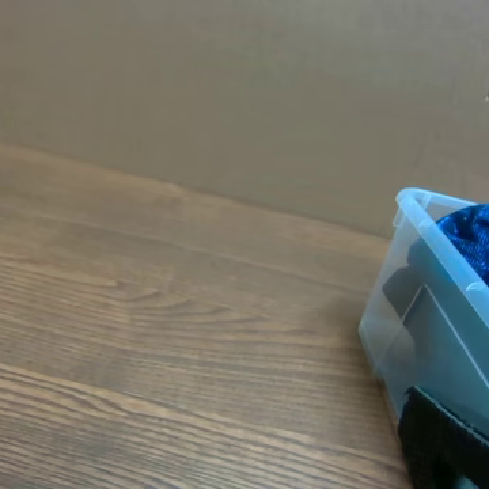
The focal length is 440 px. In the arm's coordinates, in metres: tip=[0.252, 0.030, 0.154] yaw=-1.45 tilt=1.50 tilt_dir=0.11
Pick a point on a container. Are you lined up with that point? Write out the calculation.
Container: at (448, 344)
Where the gripper would land if lowered vertically: below the image
Gap right in the image ≈ 0.182 m
Gap up in the image ≈ 0.140 m
Image right, in the arm's axes = (cos(yaw), sin(yaw)) = (cos(-1.45), sin(-1.45)) = (0.121, -0.993)
Image up, in the arm's axes = (-sin(yaw), cos(yaw)) = (0.993, 0.121)
Move = gap right × image right + gap up × image up = 0.182 × (0.121, -0.993) + 0.140 × (0.993, 0.121) = (0.161, -0.164) m
Target = tip + move = (0.252, 0.030) + (0.161, -0.164) = (0.413, -0.134) m
Length of the move = √(0.161² + (-0.164)²) = 0.230 m
Lined up (within 0.02 m)? 0.230 ≥ 0.02, so no
